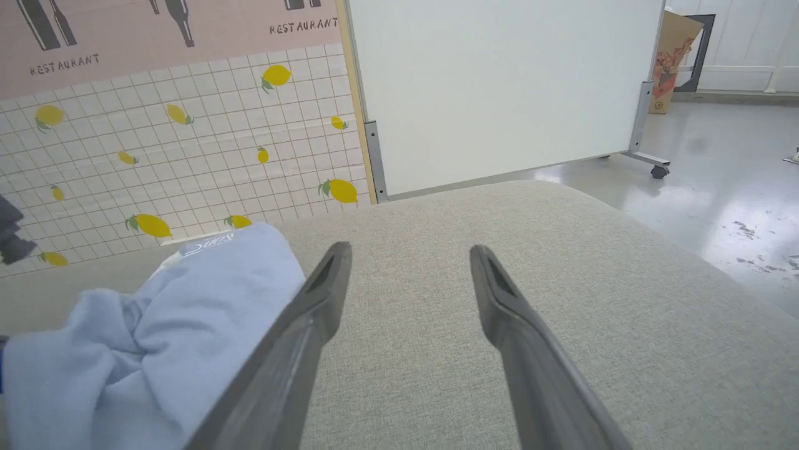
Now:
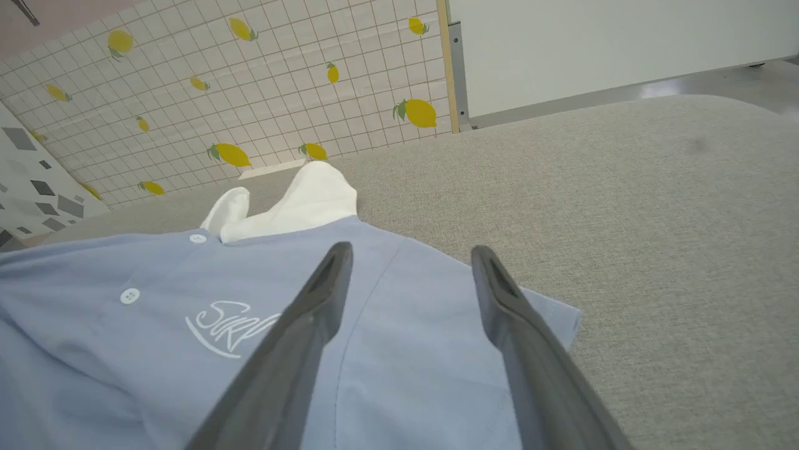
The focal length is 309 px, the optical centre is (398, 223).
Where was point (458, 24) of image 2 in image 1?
[374, 122]
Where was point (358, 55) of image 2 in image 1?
[287, 141]
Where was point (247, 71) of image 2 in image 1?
[179, 149]
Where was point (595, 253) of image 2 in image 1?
[438, 284]
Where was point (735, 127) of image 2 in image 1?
[544, 202]
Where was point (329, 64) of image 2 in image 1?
[260, 147]
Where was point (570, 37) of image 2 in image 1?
[462, 136]
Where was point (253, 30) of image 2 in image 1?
[189, 115]
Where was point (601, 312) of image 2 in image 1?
[435, 320]
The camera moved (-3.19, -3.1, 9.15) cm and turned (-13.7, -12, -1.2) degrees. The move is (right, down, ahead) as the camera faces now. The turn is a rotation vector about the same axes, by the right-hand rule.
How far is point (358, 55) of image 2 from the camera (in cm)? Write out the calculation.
Match in image 1: (287, 141)
Lens distortion: small
Without the rotation = (287, 141) rotated by (13.7, 12, 1.2) degrees = (352, 60)
Parallax in x = 352 − 358 = -6 px, too small to triangulate
Depth by eye ≈ 77.3 cm
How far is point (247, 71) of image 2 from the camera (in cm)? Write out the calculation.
Match in image 1: (179, 149)
Lens distortion: small
Without the rotation = (179, 149) rotated by (13.7, 12, 1.2) degrees = (253, 75)
Parallax in x = 253 − 247 = 6 px, too small to triangulate
Depth by eye ≈ 79.7 cm
